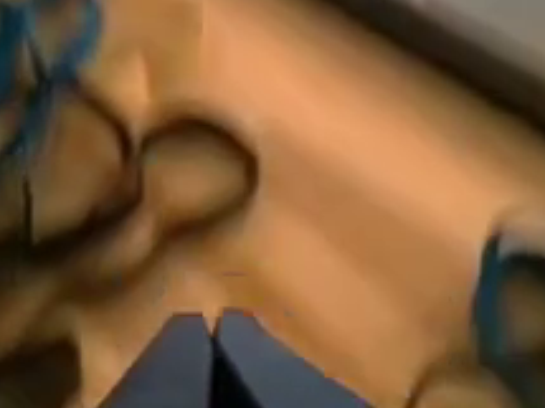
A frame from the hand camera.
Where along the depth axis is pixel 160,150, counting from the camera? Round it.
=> about 33 cm
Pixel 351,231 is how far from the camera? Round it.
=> about 32 cm
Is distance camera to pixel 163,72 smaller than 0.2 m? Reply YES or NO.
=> NO
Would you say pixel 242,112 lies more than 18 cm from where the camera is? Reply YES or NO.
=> YES
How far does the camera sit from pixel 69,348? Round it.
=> about 26 cm
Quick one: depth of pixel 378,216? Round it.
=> about 32 cm
